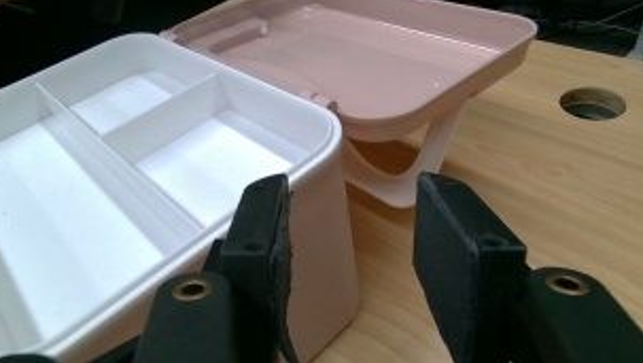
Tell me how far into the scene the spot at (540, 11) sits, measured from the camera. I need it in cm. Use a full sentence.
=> The z-distance from the camera to the spot at (540, 11) is 181.5 centimeters.
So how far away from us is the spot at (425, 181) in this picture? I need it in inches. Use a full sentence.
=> Measured from the camera, the spot at (425, 181) is 3.7 inches away.
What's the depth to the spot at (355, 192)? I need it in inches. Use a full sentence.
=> In this image, the depth of the spot at (355, 192) is roughly 13.9 inches.
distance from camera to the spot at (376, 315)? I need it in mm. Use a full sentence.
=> The camera is separated from the spot at (376, 315) by 274 millimeters.
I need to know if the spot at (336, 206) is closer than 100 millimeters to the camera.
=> No.
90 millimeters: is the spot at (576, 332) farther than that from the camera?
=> No.
